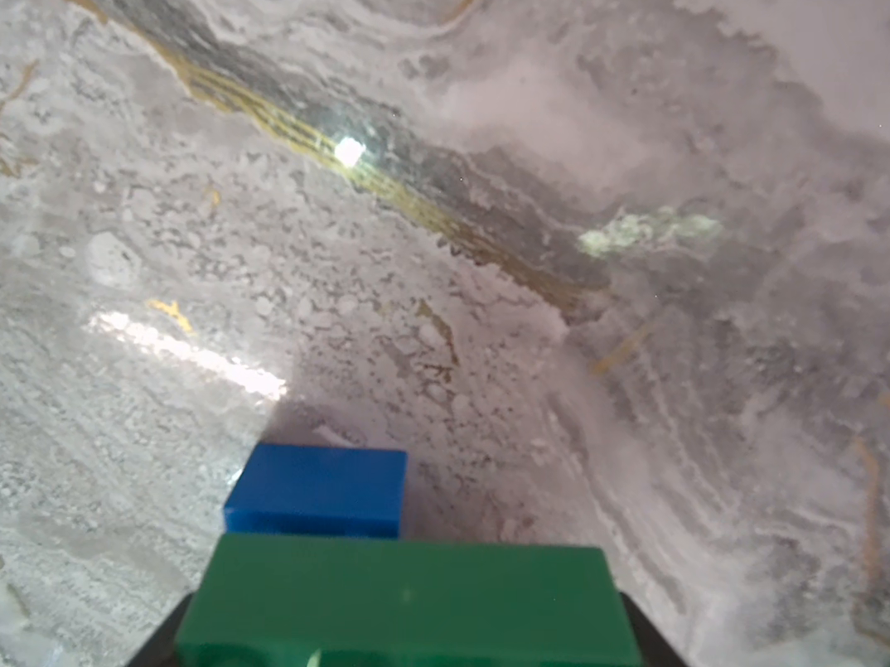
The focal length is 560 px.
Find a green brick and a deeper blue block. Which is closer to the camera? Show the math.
Green brick: at (466, 654), depth ≈ 7.1 cm
Deeper blue block: at (307, 491), depth ≈ 10.4 cm
Comparison: 7.1 < 10.4
Closer: green brick
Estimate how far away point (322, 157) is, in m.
0.096
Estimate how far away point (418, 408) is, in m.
0.111
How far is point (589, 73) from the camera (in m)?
0.088
